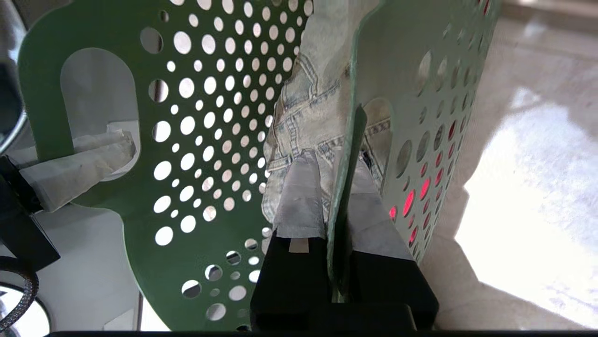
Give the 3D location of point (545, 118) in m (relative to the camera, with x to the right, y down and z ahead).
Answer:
(0.385, -0.080, 0.467)

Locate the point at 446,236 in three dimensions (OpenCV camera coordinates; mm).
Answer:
(278, 127, 571)

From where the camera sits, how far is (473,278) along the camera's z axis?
1.834 ft

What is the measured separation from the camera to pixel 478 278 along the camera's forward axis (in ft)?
1.820

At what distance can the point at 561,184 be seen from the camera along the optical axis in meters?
0.469

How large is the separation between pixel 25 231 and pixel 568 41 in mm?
656

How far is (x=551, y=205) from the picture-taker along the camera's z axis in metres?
0.480

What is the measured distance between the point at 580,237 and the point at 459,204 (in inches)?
6.89

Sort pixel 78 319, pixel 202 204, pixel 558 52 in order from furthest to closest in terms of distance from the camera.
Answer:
pixel 78 319 → pixel 558 52 → pixel 202 204

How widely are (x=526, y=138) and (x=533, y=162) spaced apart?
0.040 metres

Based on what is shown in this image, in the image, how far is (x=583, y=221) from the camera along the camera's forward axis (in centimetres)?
46.2

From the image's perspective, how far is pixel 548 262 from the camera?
0.494m

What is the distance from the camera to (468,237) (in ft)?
1.809

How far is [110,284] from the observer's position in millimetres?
1029

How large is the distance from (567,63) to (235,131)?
0.503 metres

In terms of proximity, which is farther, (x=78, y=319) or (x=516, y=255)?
(x=78, y=319)

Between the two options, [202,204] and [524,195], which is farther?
[524,195]

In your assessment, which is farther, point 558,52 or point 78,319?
point 78,319

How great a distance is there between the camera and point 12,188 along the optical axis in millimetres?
169

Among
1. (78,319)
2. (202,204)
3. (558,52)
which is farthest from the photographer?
(78,319)

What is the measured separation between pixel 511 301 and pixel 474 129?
12.41 inches

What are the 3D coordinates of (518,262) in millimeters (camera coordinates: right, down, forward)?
(379, 161, 517)

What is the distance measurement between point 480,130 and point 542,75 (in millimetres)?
115
